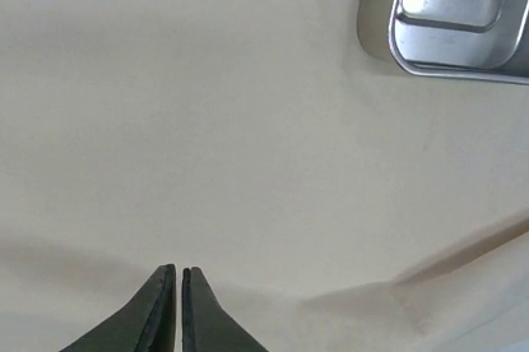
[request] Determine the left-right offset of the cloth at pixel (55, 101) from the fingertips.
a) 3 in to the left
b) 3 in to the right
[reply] a) 3 in to the left
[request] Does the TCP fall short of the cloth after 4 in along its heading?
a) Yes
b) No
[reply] a) Yes
